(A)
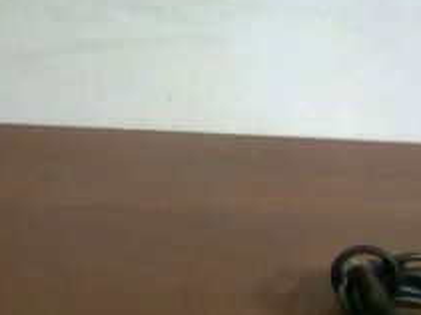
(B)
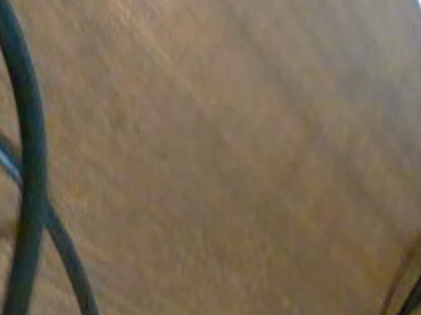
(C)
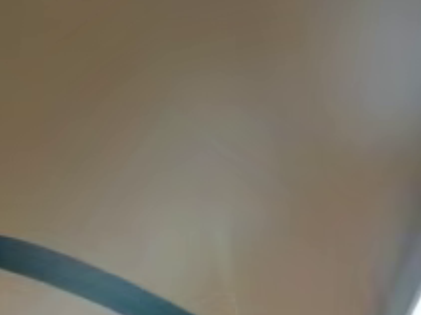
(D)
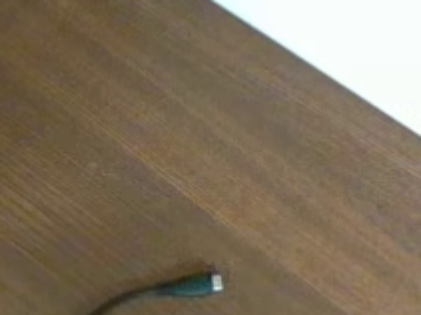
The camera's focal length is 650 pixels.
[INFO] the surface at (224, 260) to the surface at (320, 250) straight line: 7.0 centimetres
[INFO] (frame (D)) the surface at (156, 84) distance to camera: 51.0 centimetres
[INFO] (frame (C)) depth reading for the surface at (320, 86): 75.7 centimetres
